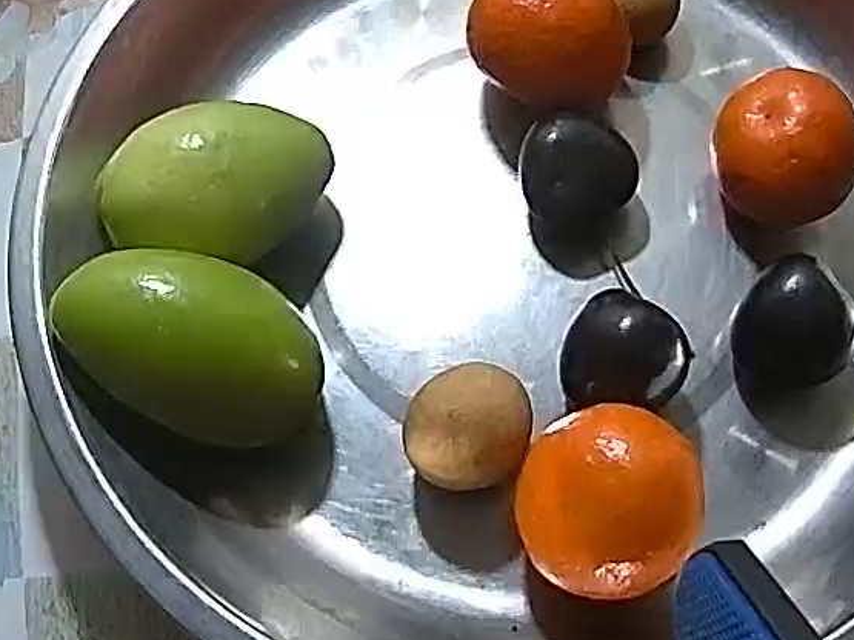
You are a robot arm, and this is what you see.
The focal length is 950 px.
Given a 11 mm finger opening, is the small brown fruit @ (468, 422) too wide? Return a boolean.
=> True
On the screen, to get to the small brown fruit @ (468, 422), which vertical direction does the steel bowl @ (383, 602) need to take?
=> Up.
